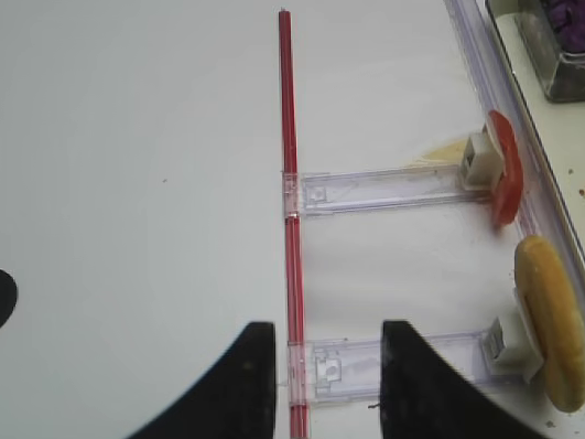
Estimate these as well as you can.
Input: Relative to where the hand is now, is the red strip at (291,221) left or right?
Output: Left
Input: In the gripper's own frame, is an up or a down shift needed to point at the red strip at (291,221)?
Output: Down
